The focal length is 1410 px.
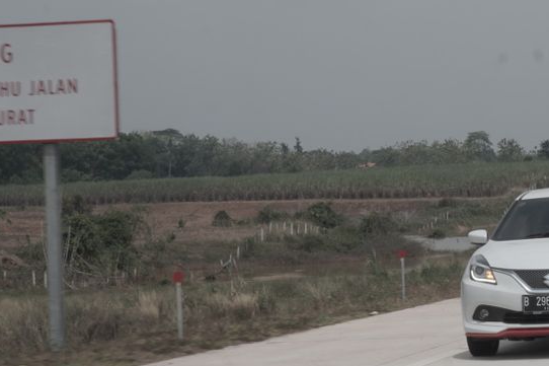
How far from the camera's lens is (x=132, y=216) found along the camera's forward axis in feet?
177

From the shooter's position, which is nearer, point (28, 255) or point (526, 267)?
point (526, 267)

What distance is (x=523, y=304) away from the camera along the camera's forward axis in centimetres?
1390

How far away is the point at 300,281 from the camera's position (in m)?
34.5

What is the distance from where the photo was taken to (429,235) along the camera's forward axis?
7077 cm

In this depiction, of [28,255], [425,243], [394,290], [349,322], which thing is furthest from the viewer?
[425,243]

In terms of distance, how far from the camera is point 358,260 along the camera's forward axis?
189 ft

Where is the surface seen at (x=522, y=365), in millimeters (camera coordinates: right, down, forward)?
(2476, 1826, 13934)

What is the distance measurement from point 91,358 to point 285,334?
3.57 m

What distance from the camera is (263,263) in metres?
56.8

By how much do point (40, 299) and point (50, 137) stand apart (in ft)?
23.4

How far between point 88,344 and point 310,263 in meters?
38.6

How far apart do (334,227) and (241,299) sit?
4896 cm

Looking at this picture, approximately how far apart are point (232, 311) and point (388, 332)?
403cm

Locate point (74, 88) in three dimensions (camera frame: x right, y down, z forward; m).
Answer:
(-2.30, -1.09, 16.50)

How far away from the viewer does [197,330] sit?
2027cm

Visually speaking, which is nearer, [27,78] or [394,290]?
[27,78]

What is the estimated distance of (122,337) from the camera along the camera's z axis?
19.4 m

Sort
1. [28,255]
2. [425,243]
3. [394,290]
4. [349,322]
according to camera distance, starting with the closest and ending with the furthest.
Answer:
1. [349,322]
2. [394,290]
3. [28,255]
4. [425,243]

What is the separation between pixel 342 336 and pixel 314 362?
3.31 metres

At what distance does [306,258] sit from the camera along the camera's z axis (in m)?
59.2

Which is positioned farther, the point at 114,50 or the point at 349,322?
the point at 349,322

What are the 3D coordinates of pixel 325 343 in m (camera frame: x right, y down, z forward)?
(0.65, 2.02, 17.78)
